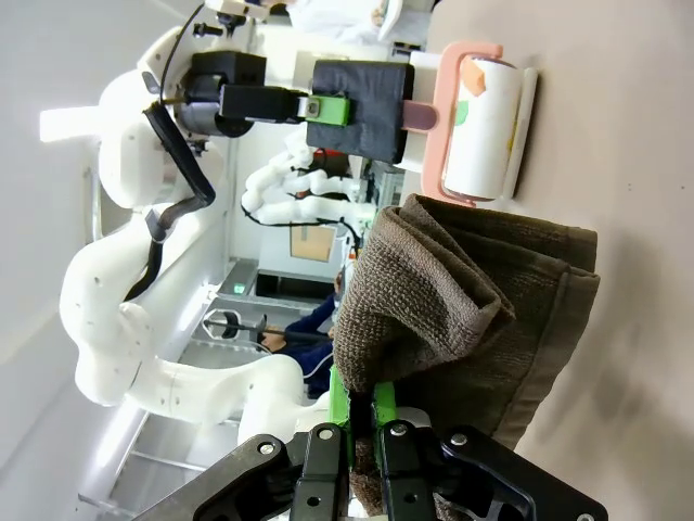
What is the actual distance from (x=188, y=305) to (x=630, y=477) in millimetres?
4622

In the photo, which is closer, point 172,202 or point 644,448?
point 644,448

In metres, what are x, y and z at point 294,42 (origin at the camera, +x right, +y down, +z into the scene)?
(-0.737, -3.143, 4.911)

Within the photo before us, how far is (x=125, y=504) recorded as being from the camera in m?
2.300

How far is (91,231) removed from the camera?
2.300 meters

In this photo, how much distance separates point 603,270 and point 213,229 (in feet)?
16.698

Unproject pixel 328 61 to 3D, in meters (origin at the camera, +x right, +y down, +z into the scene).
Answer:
(-0.017, -0.184, 0.321)

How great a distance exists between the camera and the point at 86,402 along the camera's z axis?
229.1 cm

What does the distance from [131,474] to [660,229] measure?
11.392 feet

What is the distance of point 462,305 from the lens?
4.23 inches

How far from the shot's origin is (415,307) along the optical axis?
115 millimetres

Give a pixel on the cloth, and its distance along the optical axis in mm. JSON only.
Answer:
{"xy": [467, 314], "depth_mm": 106}

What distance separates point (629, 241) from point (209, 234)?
501.5 cm

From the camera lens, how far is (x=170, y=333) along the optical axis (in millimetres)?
3865

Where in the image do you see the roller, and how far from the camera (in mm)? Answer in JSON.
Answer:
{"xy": [483, 129], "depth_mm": 264}

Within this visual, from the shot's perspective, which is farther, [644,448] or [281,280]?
[281,280]

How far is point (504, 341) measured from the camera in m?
0.135

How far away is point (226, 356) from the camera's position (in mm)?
4187

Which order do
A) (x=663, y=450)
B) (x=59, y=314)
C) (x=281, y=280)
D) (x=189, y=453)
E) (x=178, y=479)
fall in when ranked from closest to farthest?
(x=663, y=450) < (x=59, y=314) < (x=178, y=479) < (x=189, y=453) < (x=281, y=280)
